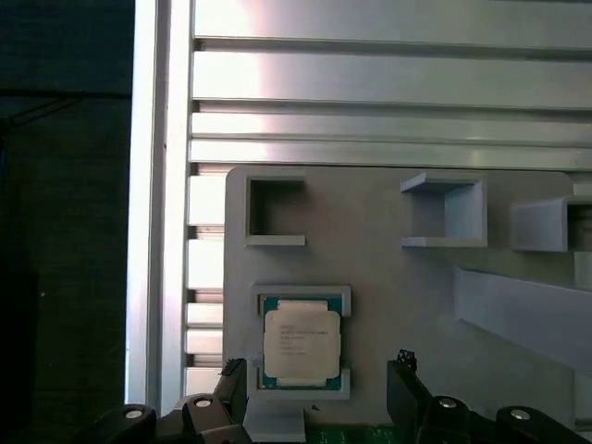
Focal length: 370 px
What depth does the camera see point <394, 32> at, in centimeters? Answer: ~23 cm.
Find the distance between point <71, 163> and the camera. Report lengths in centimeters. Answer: ~106 cm.
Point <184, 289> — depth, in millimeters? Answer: ~229 mm.
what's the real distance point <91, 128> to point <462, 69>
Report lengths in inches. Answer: ~44 in.
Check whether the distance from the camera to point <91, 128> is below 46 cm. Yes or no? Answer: No.
